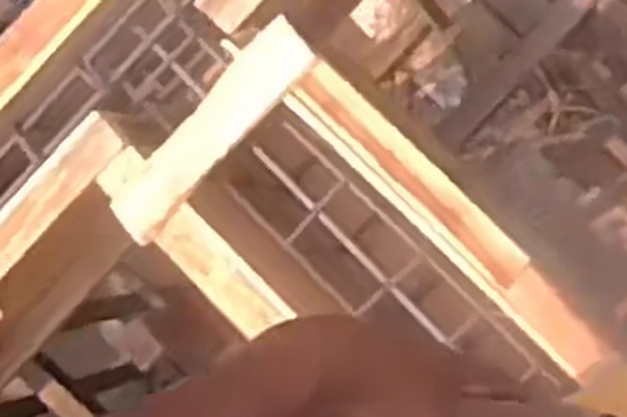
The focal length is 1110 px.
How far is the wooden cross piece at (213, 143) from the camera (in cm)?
148.8
